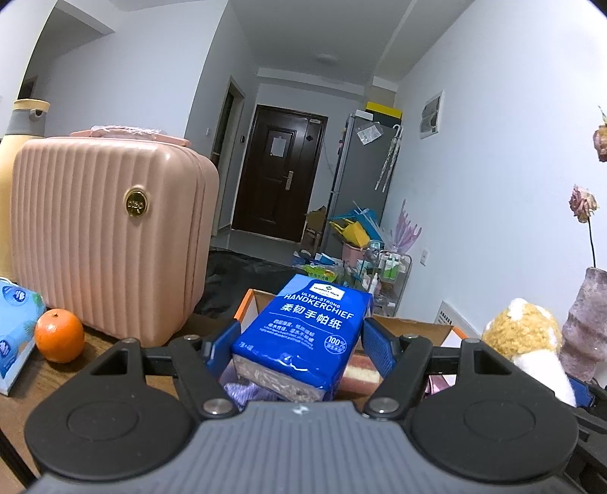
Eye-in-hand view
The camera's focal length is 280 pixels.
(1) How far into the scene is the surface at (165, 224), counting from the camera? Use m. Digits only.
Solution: 0.25
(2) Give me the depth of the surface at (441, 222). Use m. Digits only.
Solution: 1.53
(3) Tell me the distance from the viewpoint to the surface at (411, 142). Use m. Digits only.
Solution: 2.25
